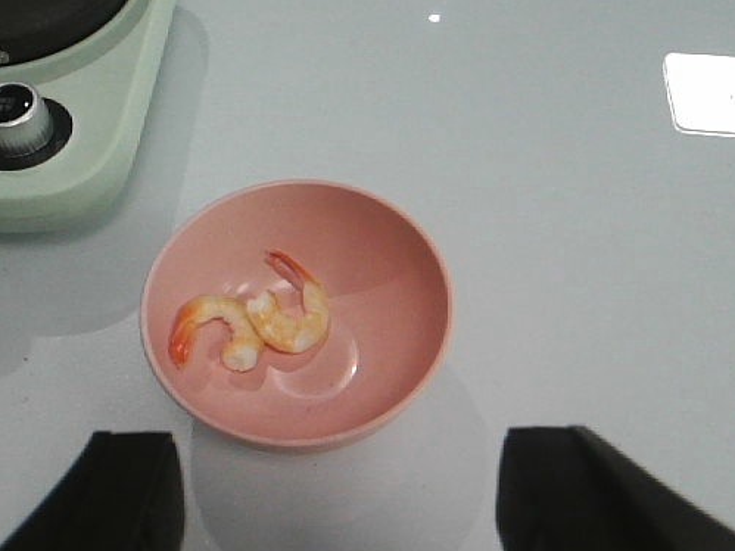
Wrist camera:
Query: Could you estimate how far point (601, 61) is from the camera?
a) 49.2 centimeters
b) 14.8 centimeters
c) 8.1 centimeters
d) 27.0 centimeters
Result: a
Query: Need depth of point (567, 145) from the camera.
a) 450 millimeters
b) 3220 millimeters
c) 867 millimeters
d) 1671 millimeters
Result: a
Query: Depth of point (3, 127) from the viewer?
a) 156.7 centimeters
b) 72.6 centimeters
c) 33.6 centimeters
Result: c
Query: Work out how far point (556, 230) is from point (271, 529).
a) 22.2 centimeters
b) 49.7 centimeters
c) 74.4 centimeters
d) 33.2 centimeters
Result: a
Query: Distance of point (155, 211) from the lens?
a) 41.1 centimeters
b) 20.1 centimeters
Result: a
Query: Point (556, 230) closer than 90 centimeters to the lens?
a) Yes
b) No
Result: a
